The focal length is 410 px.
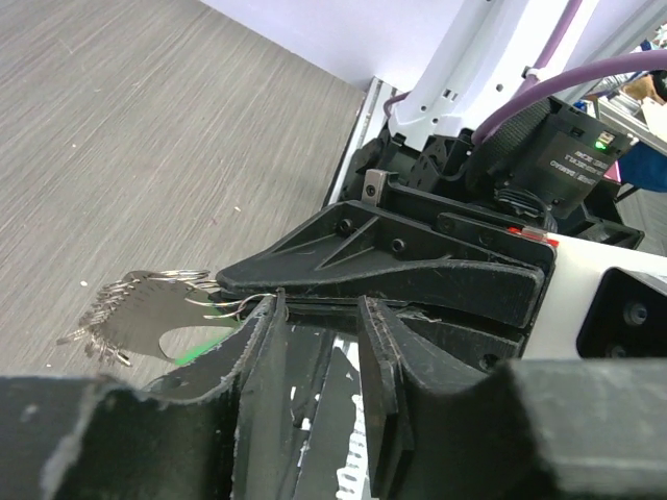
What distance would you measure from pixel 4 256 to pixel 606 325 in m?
0.468

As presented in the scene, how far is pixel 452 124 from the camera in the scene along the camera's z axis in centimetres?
30.1

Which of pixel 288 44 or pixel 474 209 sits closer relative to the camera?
pixel 474 209

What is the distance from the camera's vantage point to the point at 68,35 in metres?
0.528

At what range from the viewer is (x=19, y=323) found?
1.169 ft

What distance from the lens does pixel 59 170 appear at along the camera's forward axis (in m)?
0.437

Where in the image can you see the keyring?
(178, 277)

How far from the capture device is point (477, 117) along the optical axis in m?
0.287

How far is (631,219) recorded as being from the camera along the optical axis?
256.9 cm

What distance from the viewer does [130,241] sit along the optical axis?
1.412 ft

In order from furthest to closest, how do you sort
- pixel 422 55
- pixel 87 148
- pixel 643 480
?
pixel 422 55, pixel 87 148, pixel 643 480

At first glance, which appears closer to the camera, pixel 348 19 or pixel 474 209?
pixel 474 209

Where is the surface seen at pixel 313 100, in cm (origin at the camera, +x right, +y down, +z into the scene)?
(-3.4, -24.5, 65.8)

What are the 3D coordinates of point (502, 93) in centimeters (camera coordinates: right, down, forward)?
(11.7, -11.1, 28.3)

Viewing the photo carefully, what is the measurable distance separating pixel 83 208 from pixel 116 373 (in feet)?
0.589

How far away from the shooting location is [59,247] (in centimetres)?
40.0

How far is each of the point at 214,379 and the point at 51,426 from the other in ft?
0.139

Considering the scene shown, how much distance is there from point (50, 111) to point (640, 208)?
127.91 inches
